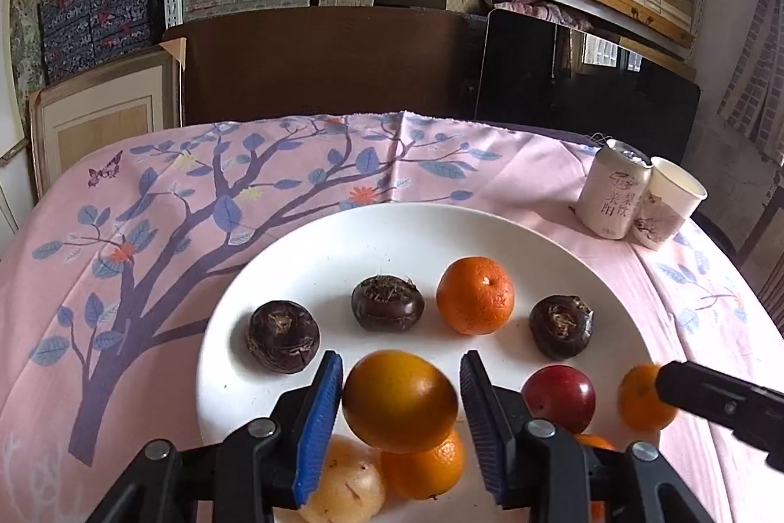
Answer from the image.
If I put my fingers on the left side of the paper cup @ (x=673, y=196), from the camera's view, are they between the paper cup and the small orange @ (x=474, y=291)?
A: yes
B: no
Answer: A
Going sideways from the left border of the picture to the small orange @ (x=474, y=291), would the path cross the paper cup's horizontal position?
A: yes
B: no
Answer: B
After flipping this image so left swaps with right, is the cherry tomato @ (x=557, y=393) on the right or left?
A: right
B: left
Answer: B
If I tell someone to run a cable straight from the camera to one object, which needs less cable, the paper cup or the cherry tomato @ (x=557, y=393)?
A: the paper cup
B: the cherry tomato
Answer: B
